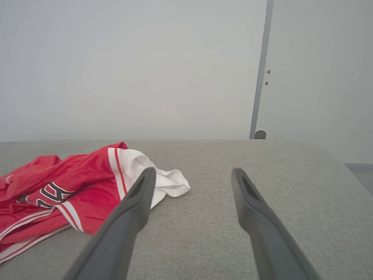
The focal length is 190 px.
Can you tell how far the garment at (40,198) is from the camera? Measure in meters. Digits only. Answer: 0.277
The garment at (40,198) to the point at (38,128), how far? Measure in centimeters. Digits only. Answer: 61.5
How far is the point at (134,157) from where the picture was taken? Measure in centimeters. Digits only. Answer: 30.0
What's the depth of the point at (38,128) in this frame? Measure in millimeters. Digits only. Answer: 751
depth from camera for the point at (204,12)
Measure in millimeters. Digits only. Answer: 510
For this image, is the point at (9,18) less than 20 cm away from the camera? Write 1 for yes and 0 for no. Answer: 0
